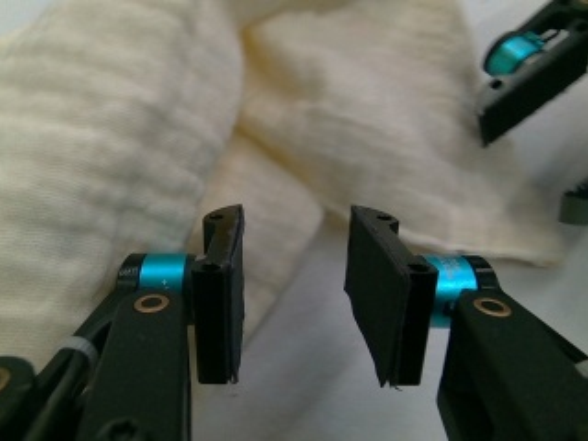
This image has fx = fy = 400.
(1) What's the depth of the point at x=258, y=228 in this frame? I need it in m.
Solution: 0.110 m.
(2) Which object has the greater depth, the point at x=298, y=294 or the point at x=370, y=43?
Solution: The point at x=370, y=43 lies farther out.
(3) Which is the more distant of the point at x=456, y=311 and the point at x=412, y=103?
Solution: The point at x=412, y=103 is deeper.
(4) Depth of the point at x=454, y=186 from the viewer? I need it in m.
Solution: Roughly 0.151 m from the viewpoint.
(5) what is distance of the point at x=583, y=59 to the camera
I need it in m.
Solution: Depth: 0.143 m.
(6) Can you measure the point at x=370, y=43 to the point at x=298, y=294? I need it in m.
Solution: Roughly 0.101 m.
